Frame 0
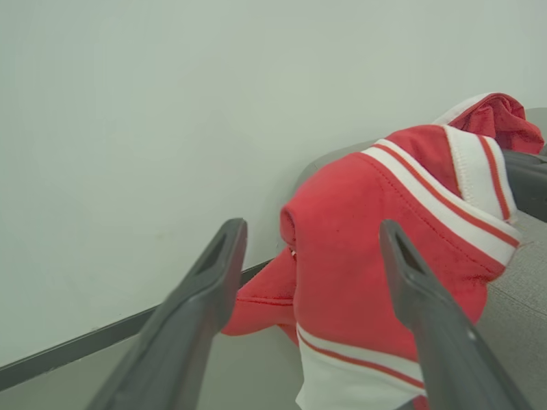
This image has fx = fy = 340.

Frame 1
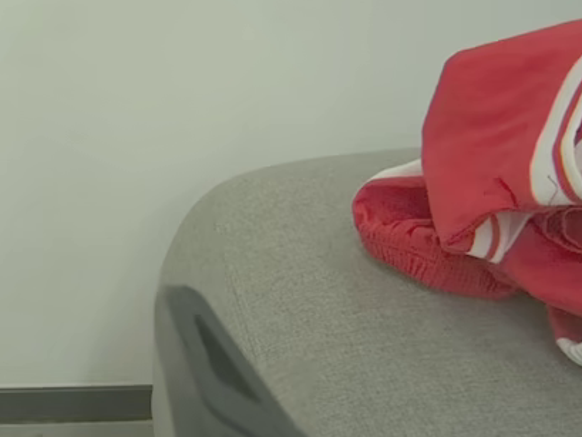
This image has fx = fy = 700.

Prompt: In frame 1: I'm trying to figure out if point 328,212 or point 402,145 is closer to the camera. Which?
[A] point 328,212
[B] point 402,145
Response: A

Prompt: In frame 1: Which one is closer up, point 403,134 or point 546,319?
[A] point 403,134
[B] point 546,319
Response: B

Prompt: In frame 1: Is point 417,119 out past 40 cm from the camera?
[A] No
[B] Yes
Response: B

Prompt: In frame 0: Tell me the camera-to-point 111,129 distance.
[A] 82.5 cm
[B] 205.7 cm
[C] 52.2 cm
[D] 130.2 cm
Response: C

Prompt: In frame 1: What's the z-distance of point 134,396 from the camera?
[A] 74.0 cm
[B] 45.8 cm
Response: A

